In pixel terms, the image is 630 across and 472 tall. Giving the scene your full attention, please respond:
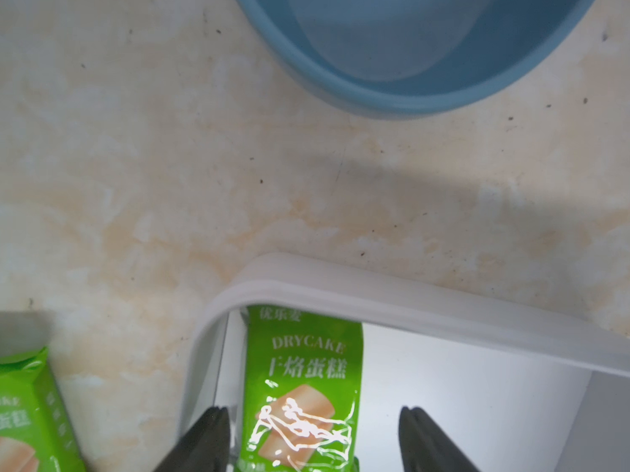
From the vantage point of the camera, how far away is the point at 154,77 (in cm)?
11.2

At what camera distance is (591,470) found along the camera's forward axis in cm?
13.7

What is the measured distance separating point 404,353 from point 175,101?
0.141 meters

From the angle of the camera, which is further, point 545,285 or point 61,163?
point 545,285

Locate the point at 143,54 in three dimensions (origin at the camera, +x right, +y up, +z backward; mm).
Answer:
(-67, 66, -111)

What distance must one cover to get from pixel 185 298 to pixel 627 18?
21.2 centimetres

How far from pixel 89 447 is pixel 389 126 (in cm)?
19.7

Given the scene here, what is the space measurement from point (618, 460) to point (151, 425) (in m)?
0.217

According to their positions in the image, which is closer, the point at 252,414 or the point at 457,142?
the point at 252,414

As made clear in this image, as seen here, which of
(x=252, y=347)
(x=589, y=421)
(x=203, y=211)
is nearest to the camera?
(x=252, y=347)

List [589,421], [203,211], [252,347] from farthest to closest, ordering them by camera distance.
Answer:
[589,421], [203,211], [252,347]

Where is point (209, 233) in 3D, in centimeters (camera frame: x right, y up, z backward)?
(-4.5, 0.1, -12.0)

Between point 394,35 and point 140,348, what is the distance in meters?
0.164

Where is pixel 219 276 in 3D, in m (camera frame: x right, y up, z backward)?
(-0.042, -0.017, -0.123)

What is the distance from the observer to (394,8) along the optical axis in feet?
0.374

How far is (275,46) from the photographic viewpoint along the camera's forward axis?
7.7 centimetres

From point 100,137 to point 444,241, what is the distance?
0.149m

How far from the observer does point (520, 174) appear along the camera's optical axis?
0.127 meters

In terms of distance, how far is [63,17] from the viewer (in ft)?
0.351

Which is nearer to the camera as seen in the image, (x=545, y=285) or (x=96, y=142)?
(x=96, y=142)

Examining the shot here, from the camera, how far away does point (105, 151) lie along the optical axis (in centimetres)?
11.3

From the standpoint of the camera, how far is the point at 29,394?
112mm

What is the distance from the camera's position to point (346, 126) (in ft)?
0.389
